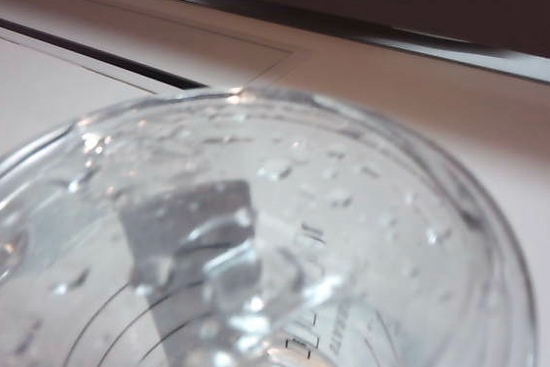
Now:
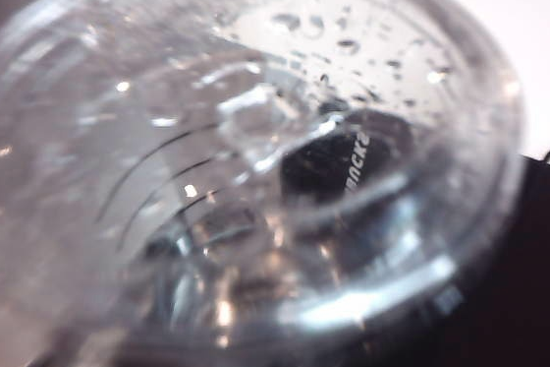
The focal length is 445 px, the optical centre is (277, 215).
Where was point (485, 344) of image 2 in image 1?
out of view
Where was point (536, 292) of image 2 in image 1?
out of view
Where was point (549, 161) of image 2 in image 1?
out of view
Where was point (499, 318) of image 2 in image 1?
out of view
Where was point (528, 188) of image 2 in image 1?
out of view
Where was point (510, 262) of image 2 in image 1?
out of view
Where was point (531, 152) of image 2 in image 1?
out of view
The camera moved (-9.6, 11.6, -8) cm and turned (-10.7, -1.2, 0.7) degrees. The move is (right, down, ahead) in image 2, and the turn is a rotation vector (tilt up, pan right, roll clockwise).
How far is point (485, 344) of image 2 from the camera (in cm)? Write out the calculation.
In image 1: out of view, so can't triangulate
Depth by eye: about 15.4 cm
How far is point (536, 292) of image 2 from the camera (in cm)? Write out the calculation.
In image 1: out of view, so can't triangulate
Depth by eye: about 16.4 cm
